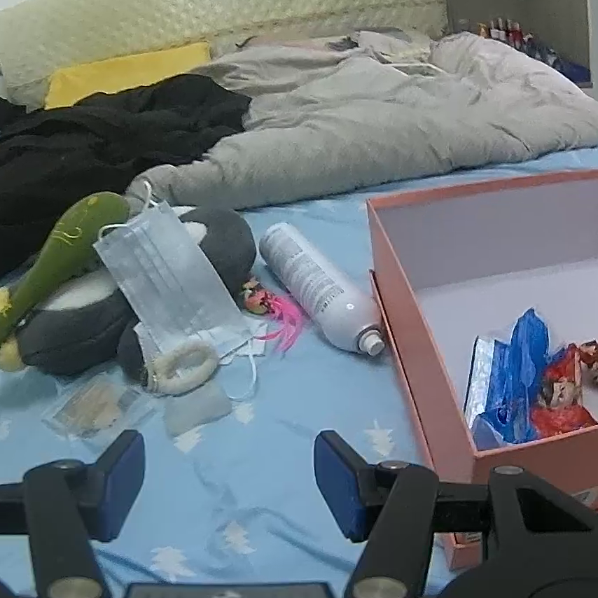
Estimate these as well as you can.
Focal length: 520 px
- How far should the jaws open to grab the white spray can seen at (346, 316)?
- 5.3 cm
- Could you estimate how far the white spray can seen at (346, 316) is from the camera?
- 48.2 cm
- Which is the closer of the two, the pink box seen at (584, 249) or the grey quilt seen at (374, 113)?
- the pink box
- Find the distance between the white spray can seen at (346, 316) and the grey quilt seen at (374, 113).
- 44.6 cm
